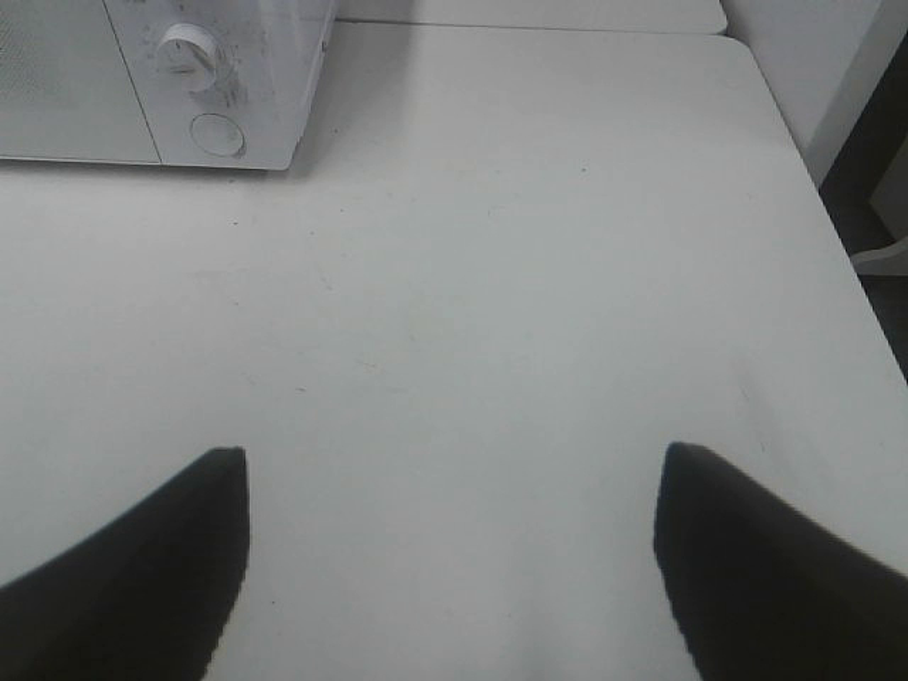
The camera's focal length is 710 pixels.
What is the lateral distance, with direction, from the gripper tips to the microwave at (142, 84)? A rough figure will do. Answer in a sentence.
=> For the fingers to line up with the microwave at (142, 84), the hand should shift 0.20 meters left.
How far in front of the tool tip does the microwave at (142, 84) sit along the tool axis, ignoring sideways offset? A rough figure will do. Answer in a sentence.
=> The approach depth from the fingertips to the microwave at (142, 84) is about 0.39 meters.
